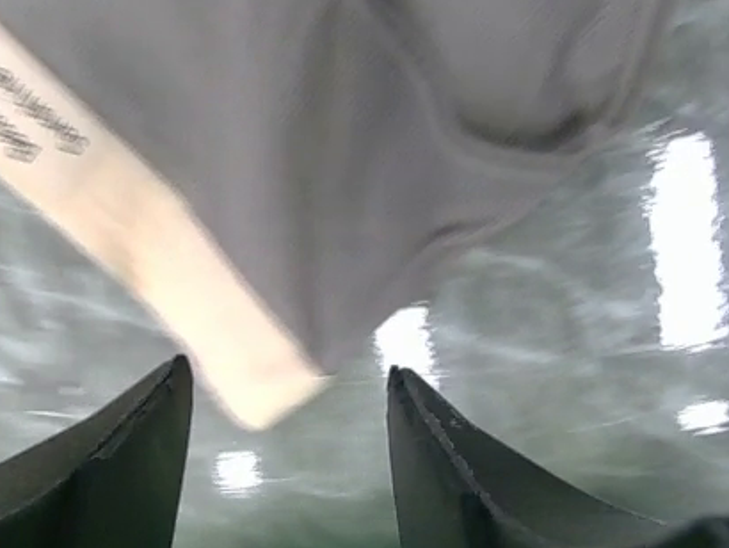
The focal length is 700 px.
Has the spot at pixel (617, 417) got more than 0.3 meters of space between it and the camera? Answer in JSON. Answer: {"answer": false}
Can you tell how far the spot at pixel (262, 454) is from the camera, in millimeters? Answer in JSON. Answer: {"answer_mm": 245}
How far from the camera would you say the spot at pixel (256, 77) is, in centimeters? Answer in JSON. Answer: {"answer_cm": 21.1}
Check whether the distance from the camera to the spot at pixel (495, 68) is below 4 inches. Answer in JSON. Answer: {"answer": false}
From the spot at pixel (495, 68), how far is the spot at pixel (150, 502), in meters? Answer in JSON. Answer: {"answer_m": 0.148}
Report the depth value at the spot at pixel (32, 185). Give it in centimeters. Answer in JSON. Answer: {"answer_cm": 23.4}
